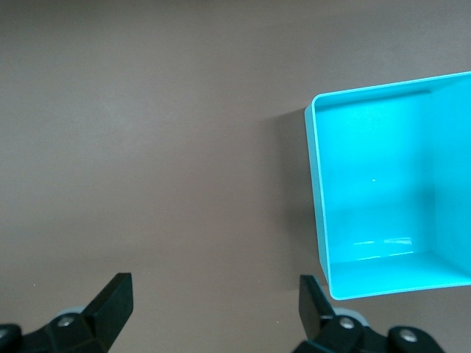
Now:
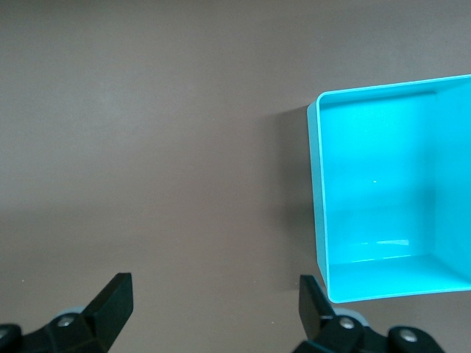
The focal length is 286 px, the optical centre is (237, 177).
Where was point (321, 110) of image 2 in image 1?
[317, 112]
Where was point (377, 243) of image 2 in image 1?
[378, 241]
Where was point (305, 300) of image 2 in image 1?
on the gripper
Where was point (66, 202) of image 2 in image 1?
[74, 208]
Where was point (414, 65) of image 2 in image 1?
[408, 66]
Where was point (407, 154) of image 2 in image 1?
[404, 153]
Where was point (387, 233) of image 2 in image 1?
[388, 231]
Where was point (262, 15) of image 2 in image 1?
[258, 22]
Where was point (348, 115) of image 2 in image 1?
[345, 116]
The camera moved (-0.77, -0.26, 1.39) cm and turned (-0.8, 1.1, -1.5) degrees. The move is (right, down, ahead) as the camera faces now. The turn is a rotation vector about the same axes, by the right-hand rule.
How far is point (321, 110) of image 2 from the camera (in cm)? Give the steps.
In image 1: (317, 112)
Lens distortion: small
With the camera's turn undone = (317, 112) rotated by (0.8, -1.1, 1.5) degrees = (313, 110)
Shift in x = 313 − 321 = -8 px, too small to triangulate
Depth by eye ≈ 48.4 cm
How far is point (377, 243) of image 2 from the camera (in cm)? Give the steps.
In image 1: (378, 241)
Lens distortion: small
With the camera's turn undone = (378, 241) rotated by (0.8, -1.1, 1.5) degrees = (369, 240)
Shift in x = 369 − 377 = -8 px, too small to triangulate
Depth by eye ≈ 52.3 cm
